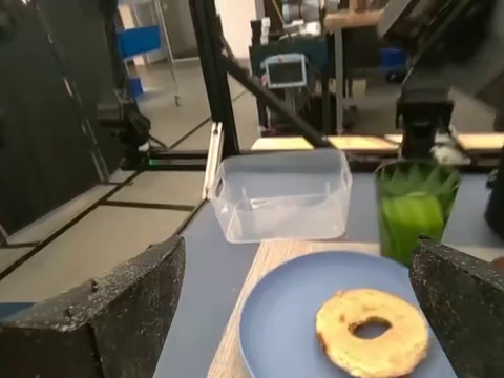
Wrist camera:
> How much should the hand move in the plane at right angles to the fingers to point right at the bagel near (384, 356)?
Right: 3.5in, then down: 6.6in
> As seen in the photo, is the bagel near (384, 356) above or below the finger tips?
Below
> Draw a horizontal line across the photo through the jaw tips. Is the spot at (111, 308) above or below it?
Below
